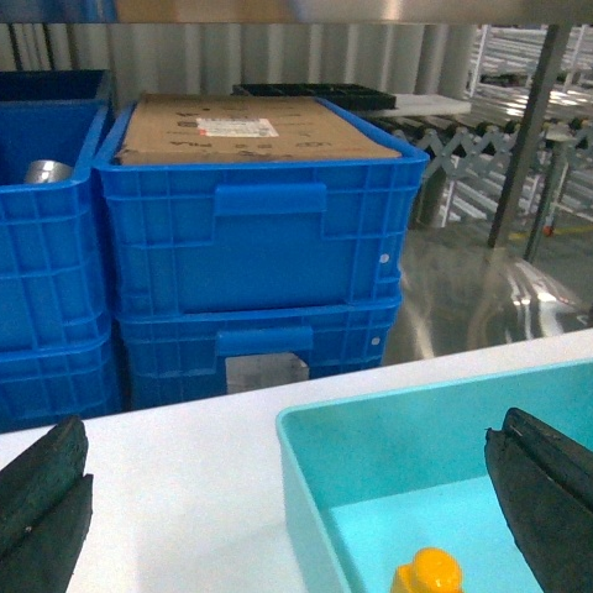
The gap between the jaw tips and the blue crate @ column 246, row 235 is about 40.4 centimetres.
